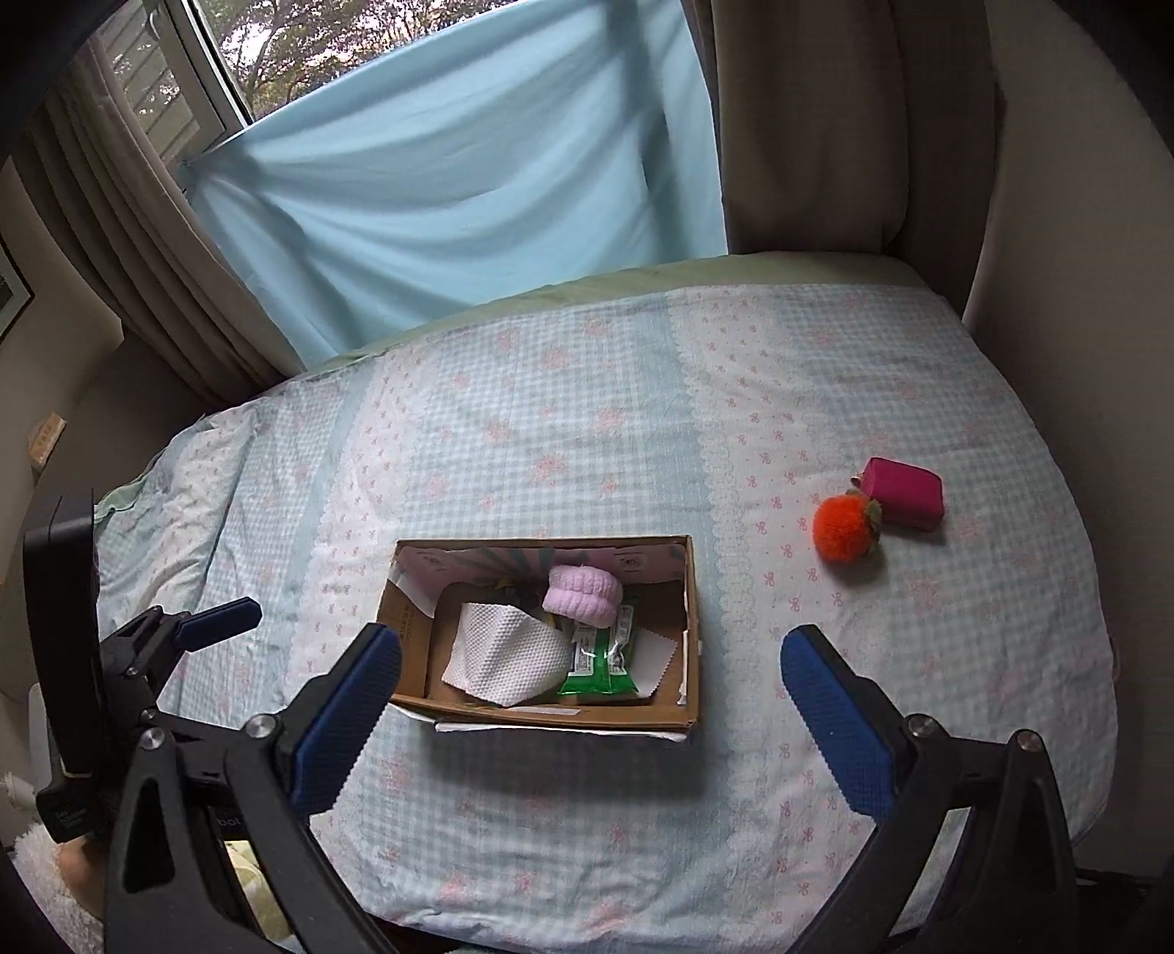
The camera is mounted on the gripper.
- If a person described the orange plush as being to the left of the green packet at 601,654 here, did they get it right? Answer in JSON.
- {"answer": "no"}
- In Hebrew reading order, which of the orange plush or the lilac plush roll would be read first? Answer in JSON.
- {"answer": "the orange plush"}
